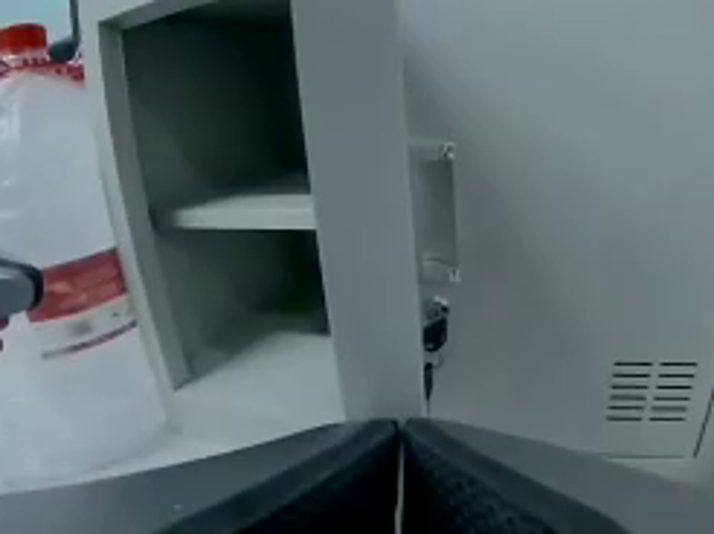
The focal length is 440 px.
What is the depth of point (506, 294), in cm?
32.2
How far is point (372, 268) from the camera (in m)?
0.105
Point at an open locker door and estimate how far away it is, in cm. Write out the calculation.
Location: (341, 36)
Edges: (295, 37), (397, 28)
Span in pixels = sqrt((397 - 295)^2 + (37 - 28)^2) = 102 px
True span ≈ 2.3 cm
Distance from the camera = focal length * true span / span in pixels = 440 * 2.3 / 102 = 9.9 cm
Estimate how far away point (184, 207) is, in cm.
48.0
